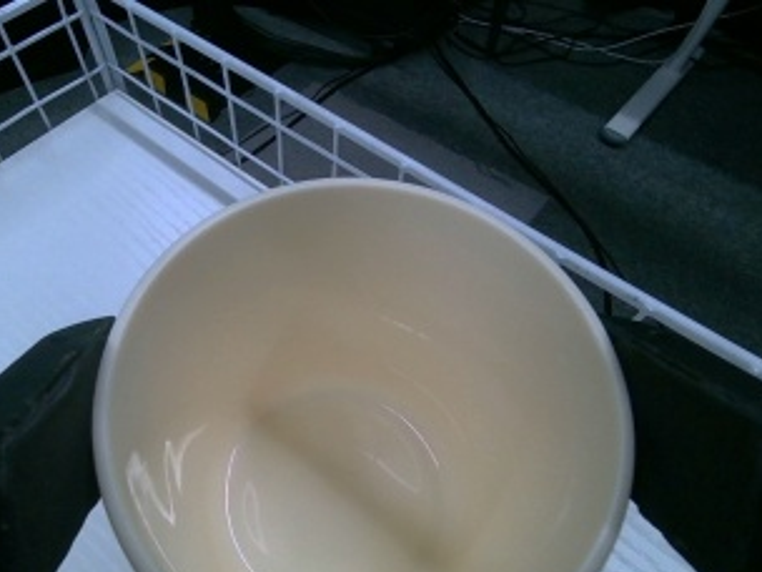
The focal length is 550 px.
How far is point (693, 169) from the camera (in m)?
1.380
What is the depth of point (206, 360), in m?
0.099
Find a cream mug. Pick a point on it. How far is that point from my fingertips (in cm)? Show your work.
Where the fingertips would meet: pixel (345, 332), depth ≈ 11.2 cm
Cream mug: pixel (362, 405), depth ≈ 12.6 cm
Forward = object depth - fingertip depth = 12.6 - 11.2 = 1.4 cm
Right of the fingertips ≈ 0.5 cm
Down from the fingertips ≈ 1.8 cm
Distance = √(forward² + right² + down²) = √(1.4² + 0.5² + 1.8²) = 2.3 cm
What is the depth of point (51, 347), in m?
0.078
